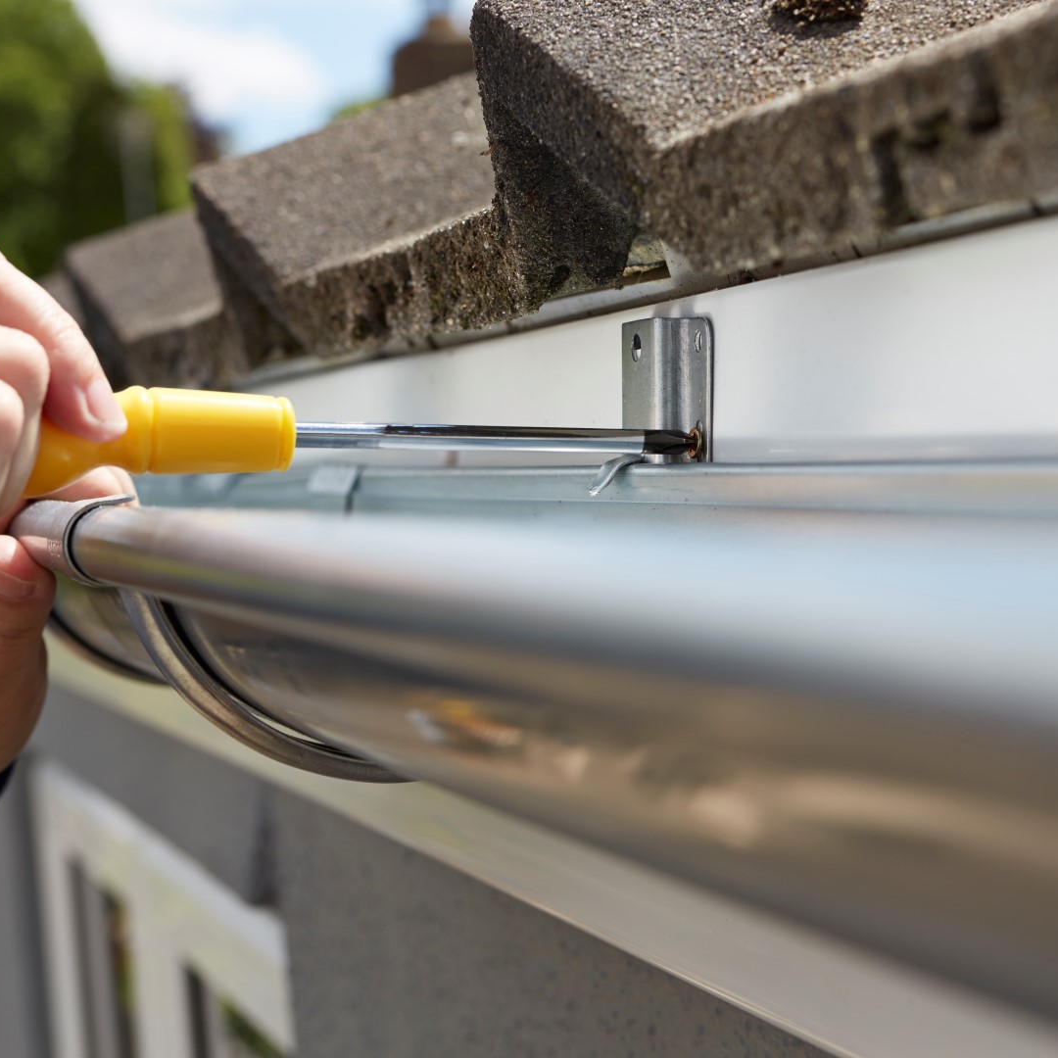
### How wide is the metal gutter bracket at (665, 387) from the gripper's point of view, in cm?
Around 3 cm across.

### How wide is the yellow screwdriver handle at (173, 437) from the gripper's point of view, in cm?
Around 2 cm across.

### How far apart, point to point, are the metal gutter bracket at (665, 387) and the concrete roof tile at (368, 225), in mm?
~282 mm

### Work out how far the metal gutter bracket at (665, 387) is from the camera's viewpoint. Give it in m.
Estimated at 0.55 m.

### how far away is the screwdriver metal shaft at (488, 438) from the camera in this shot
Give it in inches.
Depth: 21 in.

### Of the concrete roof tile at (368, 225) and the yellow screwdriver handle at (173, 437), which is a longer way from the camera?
It's the concrete roof tile.

